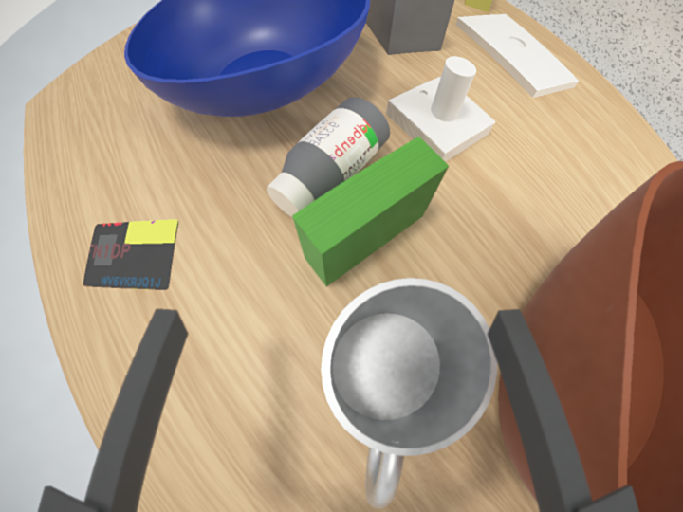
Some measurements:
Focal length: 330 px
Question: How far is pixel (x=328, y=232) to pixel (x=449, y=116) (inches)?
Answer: 6.0

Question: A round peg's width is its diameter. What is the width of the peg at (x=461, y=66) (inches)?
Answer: 0.9

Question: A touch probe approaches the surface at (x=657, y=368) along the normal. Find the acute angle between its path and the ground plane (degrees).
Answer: 90

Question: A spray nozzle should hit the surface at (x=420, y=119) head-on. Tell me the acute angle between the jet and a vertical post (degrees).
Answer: 1

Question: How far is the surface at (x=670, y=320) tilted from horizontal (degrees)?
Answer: 74

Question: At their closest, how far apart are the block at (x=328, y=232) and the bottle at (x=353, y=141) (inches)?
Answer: 0.6

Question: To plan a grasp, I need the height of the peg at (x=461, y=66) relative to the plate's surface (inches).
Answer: 1.9

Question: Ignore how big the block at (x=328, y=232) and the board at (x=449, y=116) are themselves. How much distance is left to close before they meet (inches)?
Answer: 1.6

